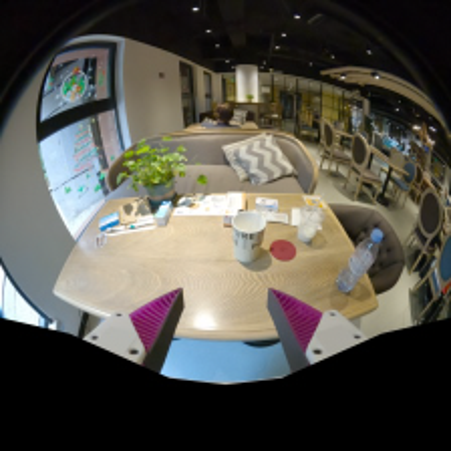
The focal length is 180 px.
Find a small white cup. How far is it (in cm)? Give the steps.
Pixel: (252, 222)
Edge pixels: (248, 212), (248, 262)
Span in pixels = 262 - 212 = 50 px
Physical span ≈ 14.6 cm
Depth = focal length · physical span / span in pixels = 180 · 14.6 / 50 = 52.6 cm
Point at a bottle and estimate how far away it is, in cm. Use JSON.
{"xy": [365, 254], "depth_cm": 32.4}
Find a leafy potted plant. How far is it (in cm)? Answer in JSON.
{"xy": [156, 170], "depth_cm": 62.6}
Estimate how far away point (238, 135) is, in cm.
148.9
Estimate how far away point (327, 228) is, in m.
0.626
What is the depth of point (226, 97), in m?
5.086
